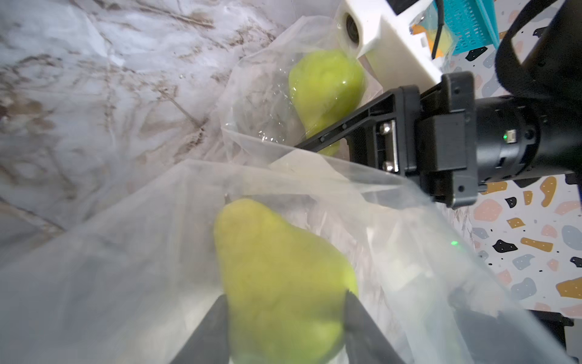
(1) I'd like the distance from the camera to the spot at (156,149). In meters, please.
Solution: Approximately 0.137 m.
(2) Compute the depth of the spot at (129,350) in camera coordinates. In meters, please.
Solution: Depth: 0.119 m.
(3) Please determine whether the spot at (152,257) is closer to the camera than the spot at (349,82).
Solution: yep
(4) What's the camera depth reading for the spot at (174,68) in meters?
Solution: Roughly 0.148 m.
